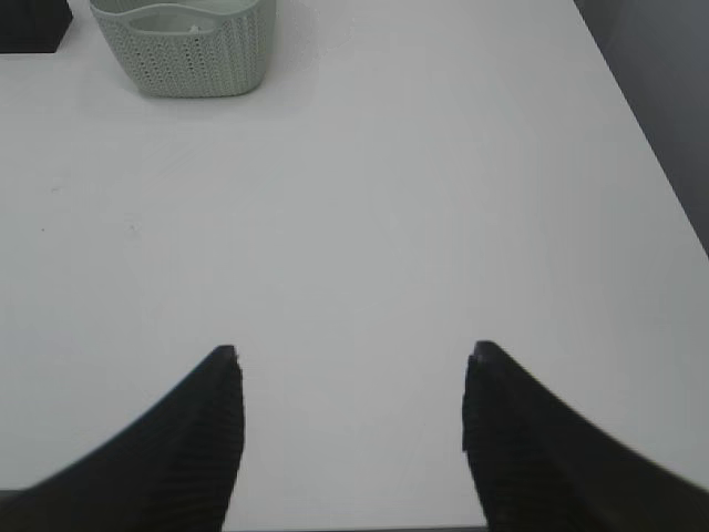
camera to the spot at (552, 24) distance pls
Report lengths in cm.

61.1

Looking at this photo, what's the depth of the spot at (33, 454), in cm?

32.1

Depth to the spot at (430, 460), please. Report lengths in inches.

12.8

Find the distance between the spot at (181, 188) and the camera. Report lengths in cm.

45.2

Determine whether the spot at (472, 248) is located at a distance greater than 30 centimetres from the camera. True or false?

true

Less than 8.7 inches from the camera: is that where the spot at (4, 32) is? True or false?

false

